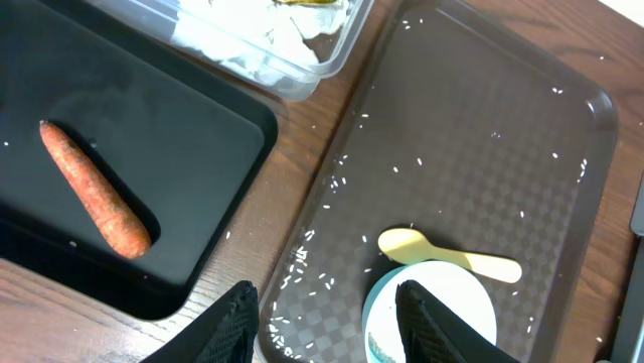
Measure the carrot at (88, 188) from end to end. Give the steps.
True size ~ 12.8 cm
Edges: (40, 129), (142, 254)
Size in pixels = sqrt((142 - 40)**2 + (254 - 129)**2) = 161 px
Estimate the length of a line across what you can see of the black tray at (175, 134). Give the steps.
True size ~ 20.0 cm
Edges: (29, 268), (154, 42)
Size in pixels = sqrt((154 - 29)**2 + (268 - 42)**2) = 258 px
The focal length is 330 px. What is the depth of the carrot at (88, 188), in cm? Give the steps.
Distance = focal length * true size / size in pixels = 330 * 12.8 / 161 = 26.2 cm
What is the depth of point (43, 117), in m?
0.27
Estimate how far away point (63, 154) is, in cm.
25.2
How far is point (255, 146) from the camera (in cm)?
30.0
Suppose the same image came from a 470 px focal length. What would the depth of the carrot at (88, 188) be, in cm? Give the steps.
Distance = focal length * true size / size in pixels = 470 * 12.8 / 161 = 37.4 cm
